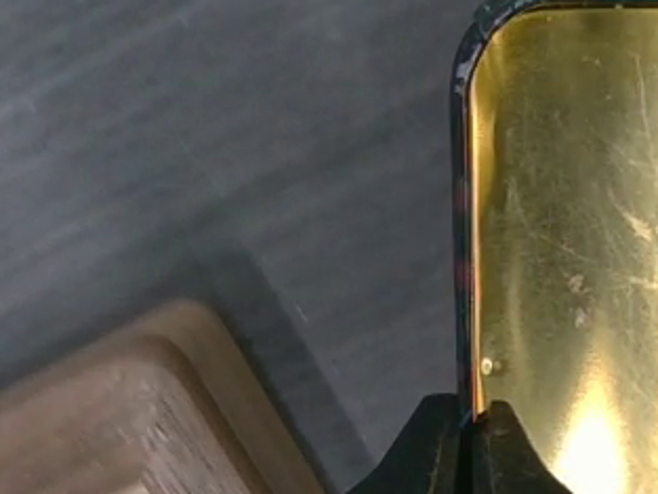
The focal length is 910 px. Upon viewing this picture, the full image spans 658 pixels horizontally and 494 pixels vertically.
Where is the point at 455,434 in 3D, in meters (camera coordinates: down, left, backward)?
(0.025, -0.017, -0.121)

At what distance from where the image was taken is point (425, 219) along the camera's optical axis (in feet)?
0.57

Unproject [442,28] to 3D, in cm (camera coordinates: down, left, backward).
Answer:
(-3.9, -2.1, -16.6)

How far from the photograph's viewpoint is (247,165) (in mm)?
178

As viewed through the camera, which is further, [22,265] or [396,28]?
[22,265]

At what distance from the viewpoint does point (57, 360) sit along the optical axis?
0.19 meters

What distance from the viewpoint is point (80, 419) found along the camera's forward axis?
0.17 meters

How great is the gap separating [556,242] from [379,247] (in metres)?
0.03

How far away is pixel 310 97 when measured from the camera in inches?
6.83

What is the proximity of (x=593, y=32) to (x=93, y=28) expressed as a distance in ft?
0.30

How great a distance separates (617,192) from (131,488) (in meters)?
0.10

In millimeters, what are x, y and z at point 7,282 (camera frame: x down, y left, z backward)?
(8, 62, -192)

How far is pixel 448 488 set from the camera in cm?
10.0

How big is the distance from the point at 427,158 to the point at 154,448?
7.2 centimetres

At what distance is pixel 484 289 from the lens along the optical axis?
6.74 inches

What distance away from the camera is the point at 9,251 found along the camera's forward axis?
0.19 meters

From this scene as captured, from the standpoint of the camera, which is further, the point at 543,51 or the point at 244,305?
the point at 244,305

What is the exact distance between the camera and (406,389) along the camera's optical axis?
7.16 inches

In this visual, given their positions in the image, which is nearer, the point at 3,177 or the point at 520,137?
the point at 520,137

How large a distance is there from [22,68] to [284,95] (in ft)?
0.16
